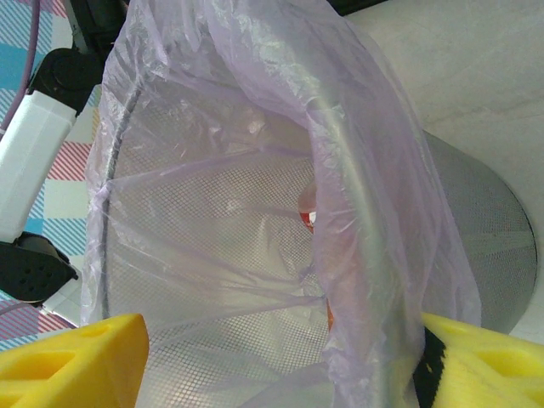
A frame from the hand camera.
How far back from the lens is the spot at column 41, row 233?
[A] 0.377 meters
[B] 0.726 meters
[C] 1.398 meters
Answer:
[B] 0.726 meters
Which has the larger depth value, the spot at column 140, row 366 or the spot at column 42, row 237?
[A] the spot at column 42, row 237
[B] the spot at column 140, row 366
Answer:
[A] the spot at column 42, row 237
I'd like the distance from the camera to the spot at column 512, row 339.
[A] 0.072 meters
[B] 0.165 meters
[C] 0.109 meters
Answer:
[A] 0.072 meters
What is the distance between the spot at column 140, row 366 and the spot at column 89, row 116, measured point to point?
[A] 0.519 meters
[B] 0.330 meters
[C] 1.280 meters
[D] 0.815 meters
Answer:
[D] 0.815 meters
